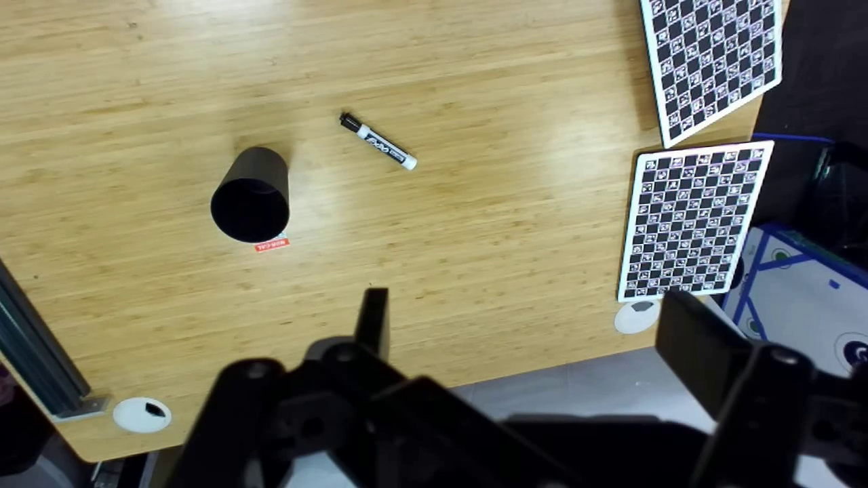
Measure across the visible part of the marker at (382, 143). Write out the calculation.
True span ≈ 12.0 cm
Endpoints: (341, 116), (415, 166)
Apparent span = √((415 - 341)² + (166 - 116)²) = 89 px
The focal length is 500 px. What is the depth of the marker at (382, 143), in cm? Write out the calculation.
Distance from the camera = focal length · true span / apparent span = 500 · 12.0 / 89 = 67.4 cm
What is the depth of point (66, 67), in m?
0.572
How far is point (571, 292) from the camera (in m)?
0.908
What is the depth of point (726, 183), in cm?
79.5
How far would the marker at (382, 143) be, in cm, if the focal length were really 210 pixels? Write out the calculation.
Distance from the camera = focal length · true span / apparent span = 210 · 12.0 / 89 = 28.3 cm
